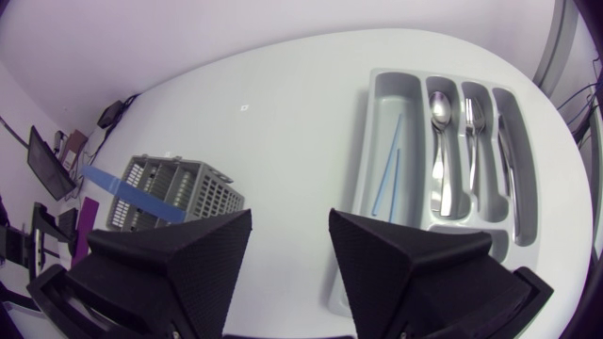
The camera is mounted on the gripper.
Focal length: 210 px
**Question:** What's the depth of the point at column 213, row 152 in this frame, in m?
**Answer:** 0.423m

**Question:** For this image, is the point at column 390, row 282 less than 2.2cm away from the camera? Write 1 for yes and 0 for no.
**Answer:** 0

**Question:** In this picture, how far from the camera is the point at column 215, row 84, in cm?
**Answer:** 56.8cm

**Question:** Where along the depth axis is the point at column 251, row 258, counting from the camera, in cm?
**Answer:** 28.6cm

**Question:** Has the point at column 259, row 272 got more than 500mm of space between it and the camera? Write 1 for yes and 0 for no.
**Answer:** 0

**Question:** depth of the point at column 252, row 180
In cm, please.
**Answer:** 35.5cm

